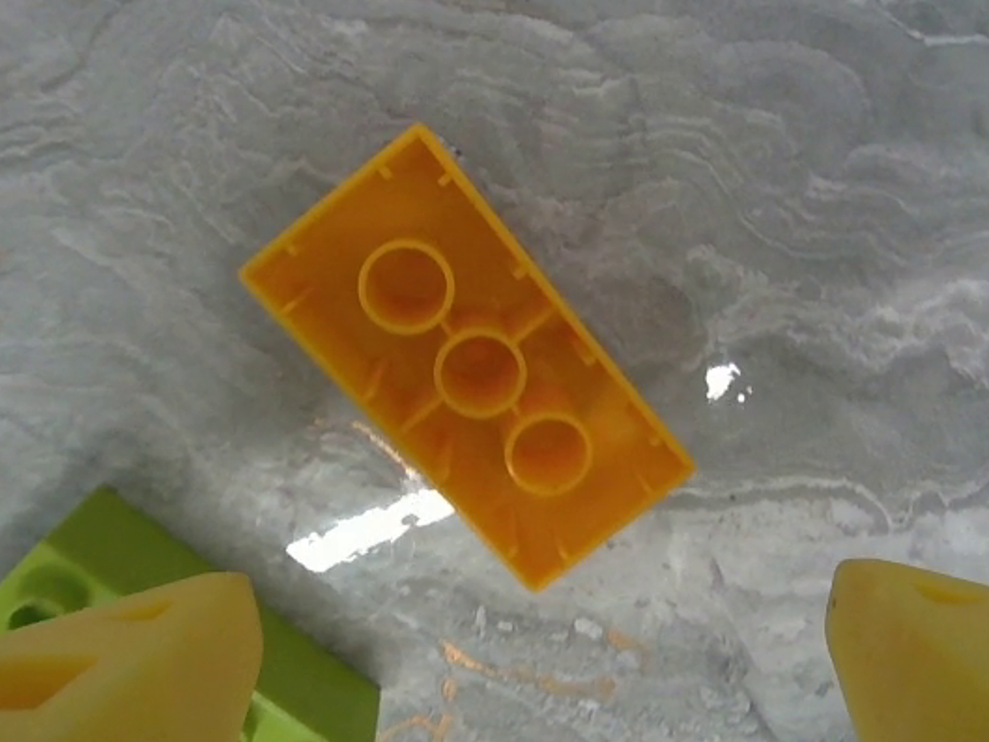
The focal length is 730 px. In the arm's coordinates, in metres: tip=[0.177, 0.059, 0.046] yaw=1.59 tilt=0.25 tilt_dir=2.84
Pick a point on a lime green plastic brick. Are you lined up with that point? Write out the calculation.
Lime green plastic brick: at (315, 711)
Spot straight below the gripper: (534, 539)
Error right in the image: about -0.037 m
Error up in the image: about -0.032 m
Image right, in the arm's axes = (cos(yaw), sin(yaw)) = (cos(1.59), sin(1.59)) = (-0.019, 1.000)
Image up, in the arm's axes = (-sin(yaw), cos(yaw)) = (-1.000, -0.019)
Move = error right * image right + error up * image up = -0.037 * (-0.019, 1.000) + (-0.032) * (-1.000, -0.019) = (0.033, -0.036) m
New position = tip + move = (0.177, 0.059) + (0.033, -0.036) = (0.210, 0.023) m
Distance to move = sqrt(0.033^2 + (-0.036)^2) = 0.049 m
Lined up (within 0.02 m)? 0.049 >= 0.02, so no
